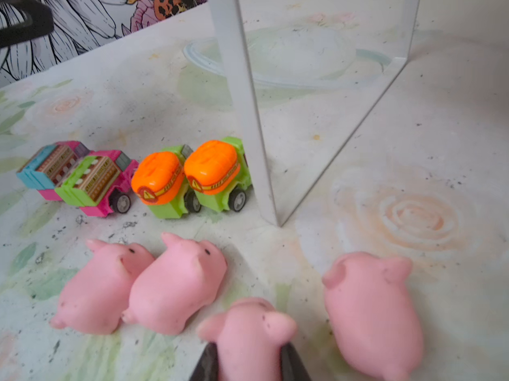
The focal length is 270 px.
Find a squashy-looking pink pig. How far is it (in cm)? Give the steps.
Position in the image: (179, 283)
Endpoints: (143, 272), (214, 300)
Size in pixels = sqrt((214 - 143)^2 + (300 - 272)^2) = 76 px
Physical size ≈ 3.5 cm
Distance = focal length * physical size / size in pixels = 270 * 3.5 / 76 = 12.4 cm
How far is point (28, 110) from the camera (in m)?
0.341
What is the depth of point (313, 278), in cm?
13.3
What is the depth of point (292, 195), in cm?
16.9
